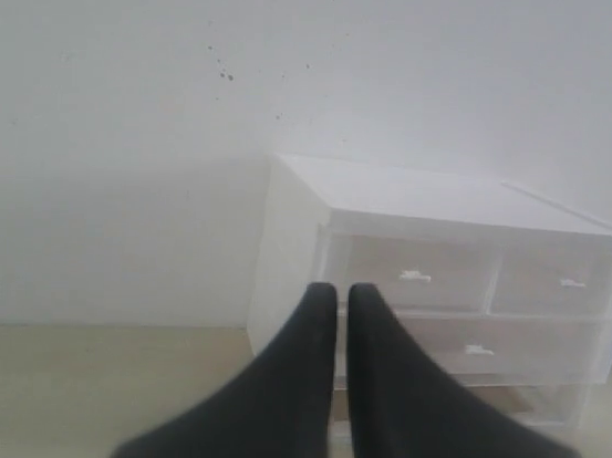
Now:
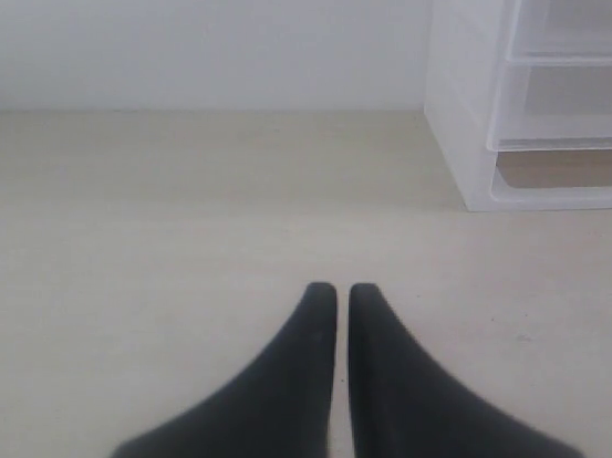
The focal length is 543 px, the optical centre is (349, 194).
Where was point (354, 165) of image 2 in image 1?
[177, 393]
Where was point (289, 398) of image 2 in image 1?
on the gripper
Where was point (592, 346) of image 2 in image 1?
out of view
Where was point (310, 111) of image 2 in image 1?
[138, 329]
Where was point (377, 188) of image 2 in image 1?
hidden
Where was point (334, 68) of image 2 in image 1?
[168, 288]
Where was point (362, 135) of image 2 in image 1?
[190, 357]
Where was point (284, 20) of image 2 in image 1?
[122, 244]
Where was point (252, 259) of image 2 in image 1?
out of view
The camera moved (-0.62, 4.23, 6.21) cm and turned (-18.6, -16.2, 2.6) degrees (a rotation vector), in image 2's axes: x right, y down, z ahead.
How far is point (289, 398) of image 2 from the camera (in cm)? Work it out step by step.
Match in image 1: it moves with the camera, so can't triangulate
Depth ≈ 7.0 cm
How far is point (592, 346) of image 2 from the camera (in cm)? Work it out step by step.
Match in image 1: out of view, so can't triangulate
Depth ≈ 35.8 cm
